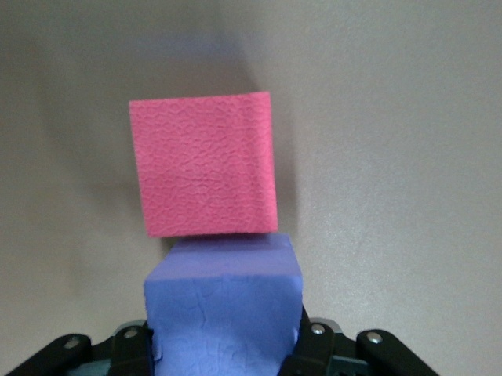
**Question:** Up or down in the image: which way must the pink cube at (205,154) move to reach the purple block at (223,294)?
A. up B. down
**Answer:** B

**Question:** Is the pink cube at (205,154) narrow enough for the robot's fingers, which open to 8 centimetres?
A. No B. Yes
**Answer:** B

